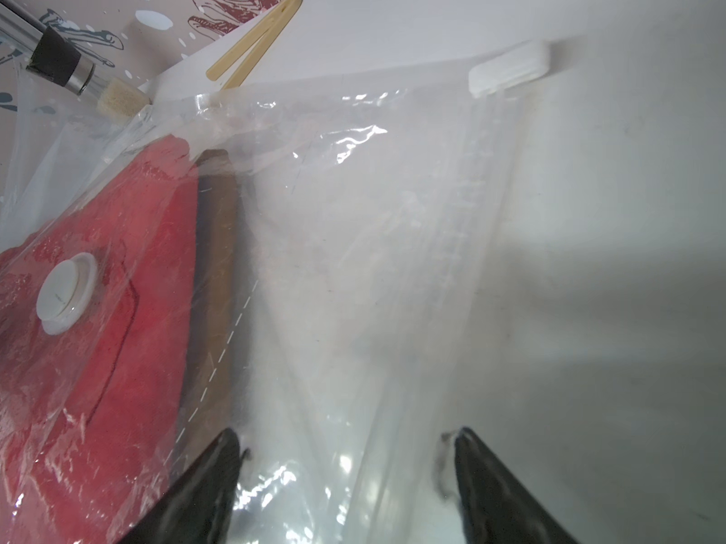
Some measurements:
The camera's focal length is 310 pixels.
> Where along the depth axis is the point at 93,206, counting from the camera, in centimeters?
Approx. 23.1 centimeters
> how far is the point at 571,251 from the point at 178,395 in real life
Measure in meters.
Approx. 0.197 meters
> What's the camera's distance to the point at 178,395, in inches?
Approx. 6.3 inches
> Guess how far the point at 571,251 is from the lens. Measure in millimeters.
Approx. 123 millimeters
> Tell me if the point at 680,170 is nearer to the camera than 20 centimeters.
Yep
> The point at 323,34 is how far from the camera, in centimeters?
Approx. 26.2 centimeters
